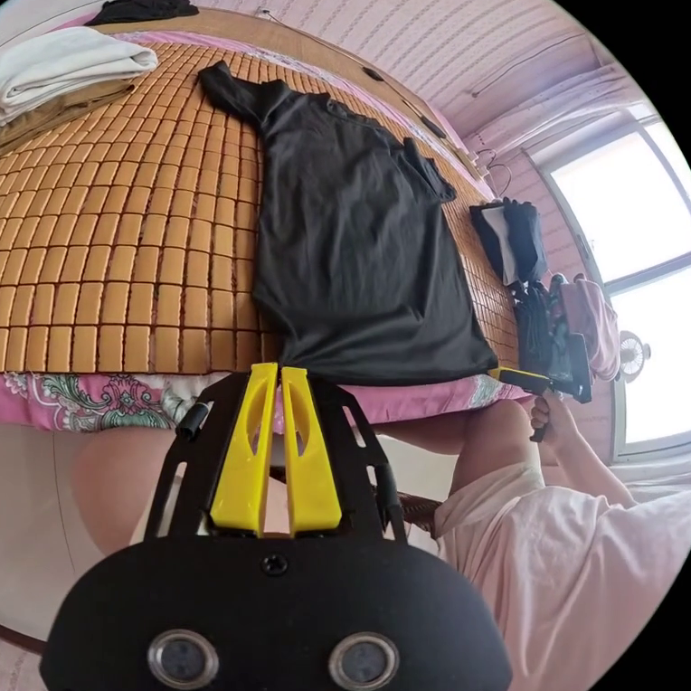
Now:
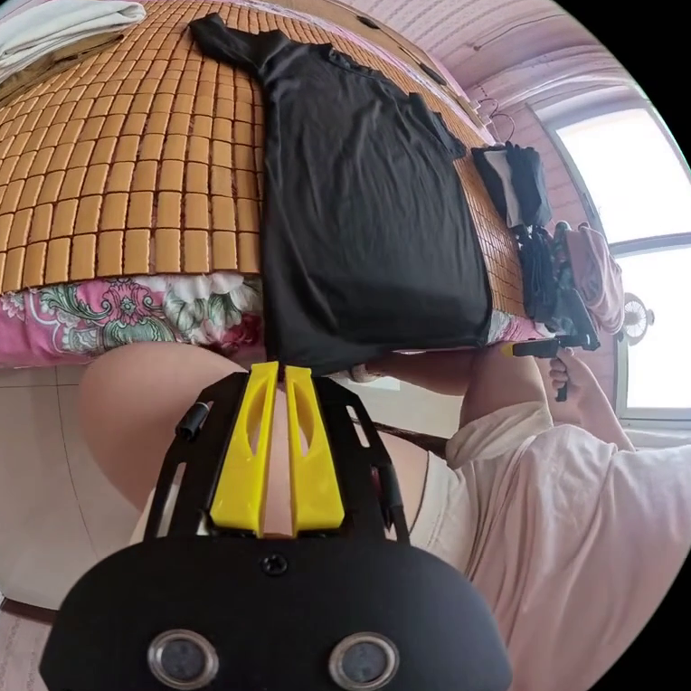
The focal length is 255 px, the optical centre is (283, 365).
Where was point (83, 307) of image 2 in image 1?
[84, 396]
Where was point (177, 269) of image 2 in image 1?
[176, 368]
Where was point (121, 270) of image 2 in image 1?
[121, 367]
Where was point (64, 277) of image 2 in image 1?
[66, 367]
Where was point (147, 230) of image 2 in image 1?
[147, 327]
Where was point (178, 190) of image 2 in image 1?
[178, 283]
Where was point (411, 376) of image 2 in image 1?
[407, 436]
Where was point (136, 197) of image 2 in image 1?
[136, 288]
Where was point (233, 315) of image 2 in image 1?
hidden
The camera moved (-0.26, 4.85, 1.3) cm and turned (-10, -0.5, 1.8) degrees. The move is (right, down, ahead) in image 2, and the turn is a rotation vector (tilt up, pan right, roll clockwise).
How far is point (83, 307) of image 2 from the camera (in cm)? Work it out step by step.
Same point in image 1: (84, 396)
Lens distortion: too large to triangulate
Depth by eye ≈ 16.9 cm
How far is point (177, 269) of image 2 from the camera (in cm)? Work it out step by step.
Same point in image 1: (176, 368)
Lens distortion: too large to triangulate
Depth by eye ≈ 18.7 cm
